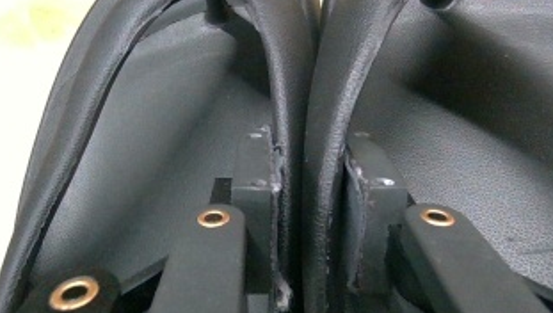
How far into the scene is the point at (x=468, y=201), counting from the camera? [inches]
4.1 in

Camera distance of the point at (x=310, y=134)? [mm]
92 mm

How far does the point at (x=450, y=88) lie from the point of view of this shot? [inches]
4.8 in

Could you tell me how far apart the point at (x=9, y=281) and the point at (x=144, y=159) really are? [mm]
66 mm

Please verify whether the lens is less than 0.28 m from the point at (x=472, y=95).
yes

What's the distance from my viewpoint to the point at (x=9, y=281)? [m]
0.131 m

